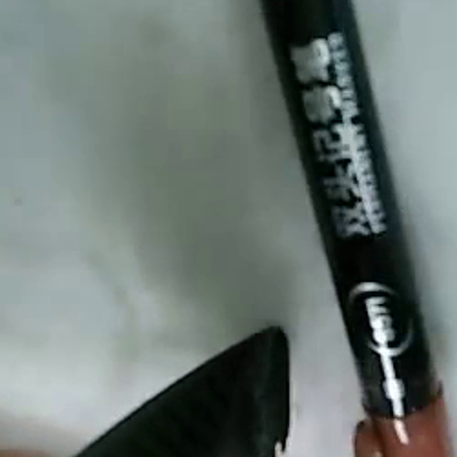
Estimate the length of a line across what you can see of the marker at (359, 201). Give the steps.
Actual size ≈ 1.3 cm
Edges: (316, 212), (394, 194)
Apparent size = sqrt((394 - 316)^2 + (212 - 194)^2) = 80 px
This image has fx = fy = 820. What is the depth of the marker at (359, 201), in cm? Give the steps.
Depth = focal length * actual size / apparent size = 820 * 1.3 / 80 = 13.3 cm
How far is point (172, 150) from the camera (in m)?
0.14
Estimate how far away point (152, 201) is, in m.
0.14
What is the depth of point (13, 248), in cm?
14.8
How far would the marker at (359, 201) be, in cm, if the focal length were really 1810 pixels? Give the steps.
Depth = focal length * actual size / apparent size = 1810 * 1.3 / 80 = 29.4 cm
